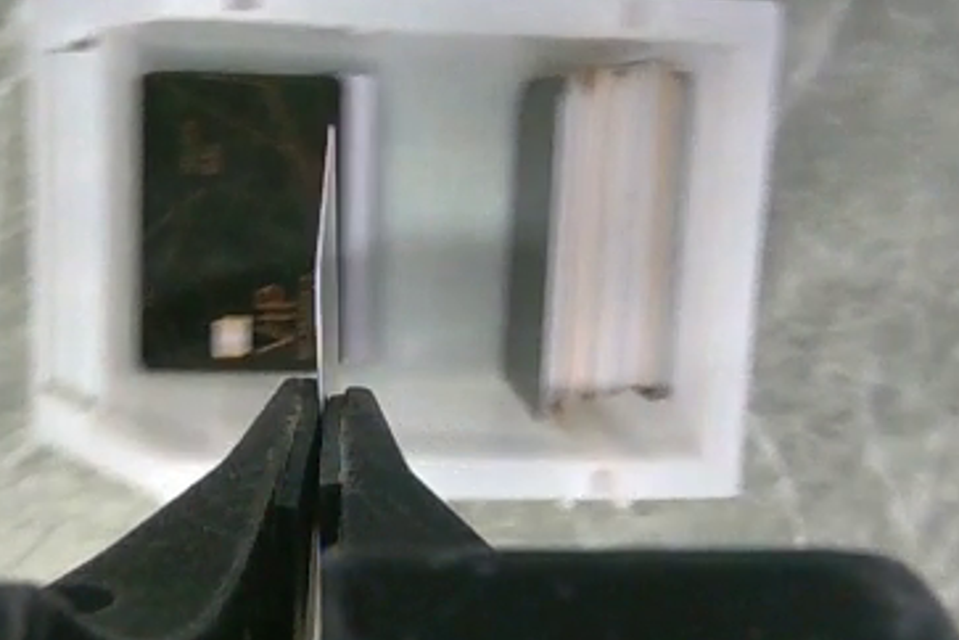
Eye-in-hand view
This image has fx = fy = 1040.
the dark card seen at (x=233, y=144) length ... 84 mm
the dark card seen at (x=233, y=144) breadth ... 49 mm
